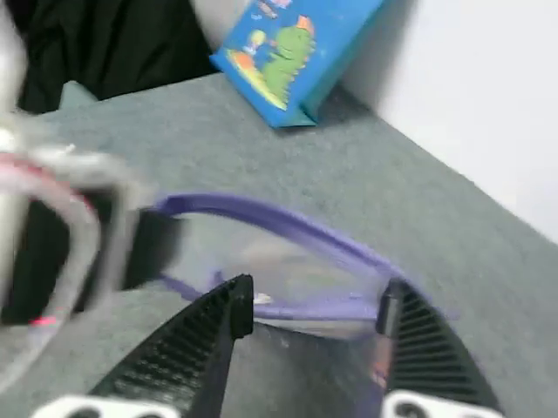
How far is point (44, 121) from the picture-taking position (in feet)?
1.61

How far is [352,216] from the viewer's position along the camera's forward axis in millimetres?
428

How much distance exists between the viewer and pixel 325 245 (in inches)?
6.42

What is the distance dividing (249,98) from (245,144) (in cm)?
7.9

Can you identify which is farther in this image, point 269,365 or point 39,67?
point 39,67

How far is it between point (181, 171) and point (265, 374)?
24.8 cm

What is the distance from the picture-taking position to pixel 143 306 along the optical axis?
0.34 metres

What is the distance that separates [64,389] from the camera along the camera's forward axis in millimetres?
289

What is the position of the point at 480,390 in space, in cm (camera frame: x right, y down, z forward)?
(3.9, 3.6, 7.9)

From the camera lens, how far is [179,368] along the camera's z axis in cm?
8.2

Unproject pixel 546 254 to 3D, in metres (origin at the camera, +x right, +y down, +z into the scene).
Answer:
(0.272, 0.047, 0.415)

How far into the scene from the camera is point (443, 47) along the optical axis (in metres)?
0.46

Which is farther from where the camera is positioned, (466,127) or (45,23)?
(45,23)

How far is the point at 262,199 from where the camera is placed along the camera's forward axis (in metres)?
0.43

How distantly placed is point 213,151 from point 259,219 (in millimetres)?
332

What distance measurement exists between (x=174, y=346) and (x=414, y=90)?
496 mm

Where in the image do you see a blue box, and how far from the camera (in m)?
[296, 44], 0.506 m
